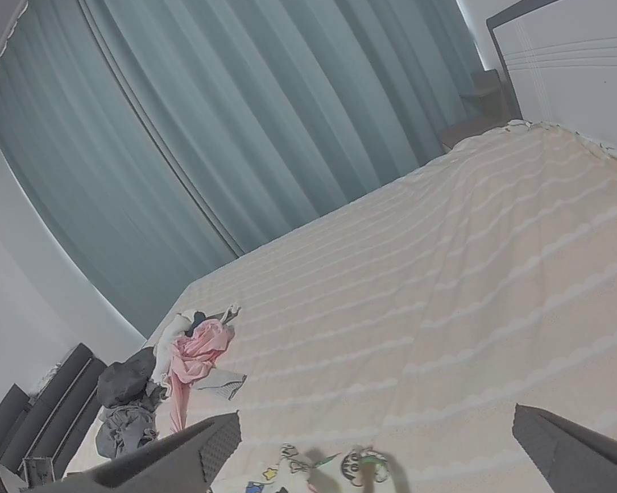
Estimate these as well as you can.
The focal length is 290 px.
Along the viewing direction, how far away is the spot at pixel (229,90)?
Around 145.4 cm.
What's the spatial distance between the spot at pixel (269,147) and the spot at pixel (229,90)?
My estimate is 37.0 cm.
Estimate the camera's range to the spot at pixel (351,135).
It's 144.0 cm away.
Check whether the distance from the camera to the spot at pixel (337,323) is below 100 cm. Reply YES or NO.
YES
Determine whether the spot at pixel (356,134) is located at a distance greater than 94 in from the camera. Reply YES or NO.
NO
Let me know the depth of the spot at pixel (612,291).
The spot at pixel (612,291) sits about 22.4 cm away.
